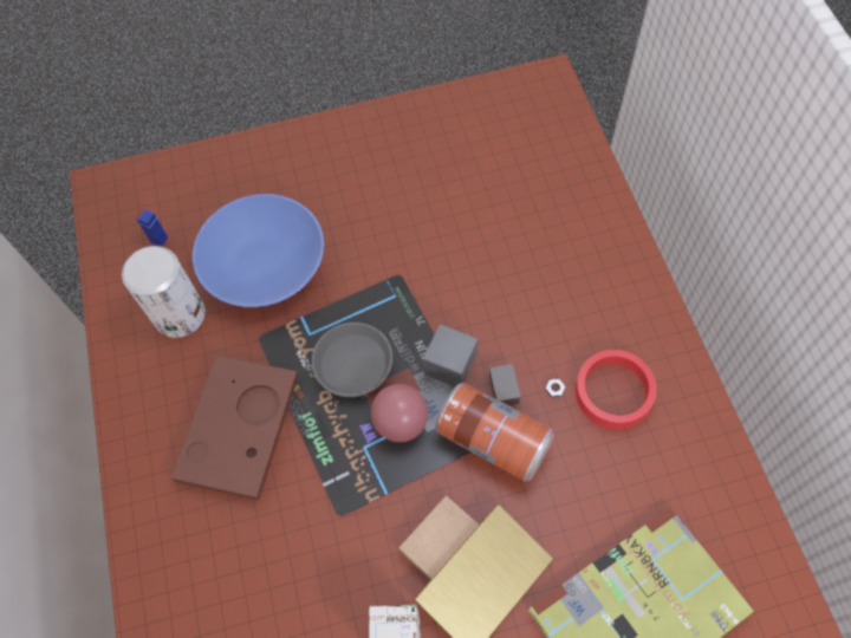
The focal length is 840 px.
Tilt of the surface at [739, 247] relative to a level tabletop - 90°
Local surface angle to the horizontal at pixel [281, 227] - 38°
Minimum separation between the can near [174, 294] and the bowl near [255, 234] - 1 cm
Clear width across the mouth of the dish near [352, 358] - 9 cm
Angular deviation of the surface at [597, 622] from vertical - 90°
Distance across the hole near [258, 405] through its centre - 5 cm
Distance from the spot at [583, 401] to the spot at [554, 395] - 4 cm
